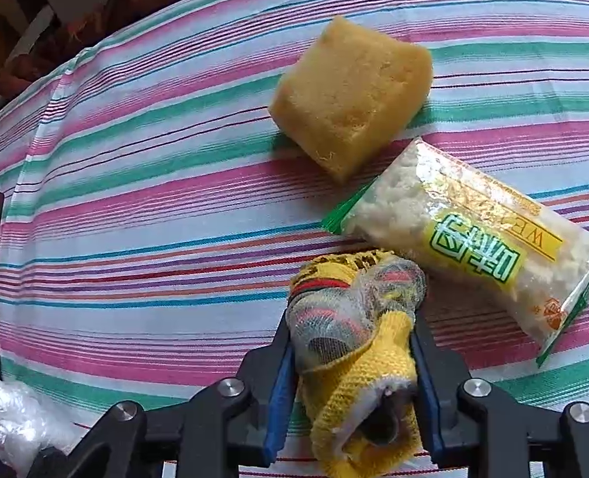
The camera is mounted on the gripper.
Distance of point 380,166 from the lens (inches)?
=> 6.3in.
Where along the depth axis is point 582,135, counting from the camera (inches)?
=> 5.2in.
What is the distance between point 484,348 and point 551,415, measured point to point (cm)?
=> 6.0cm.
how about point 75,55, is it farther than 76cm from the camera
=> No.
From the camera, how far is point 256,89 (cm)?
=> 20.2cm.
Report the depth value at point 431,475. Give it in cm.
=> 10.8cm.
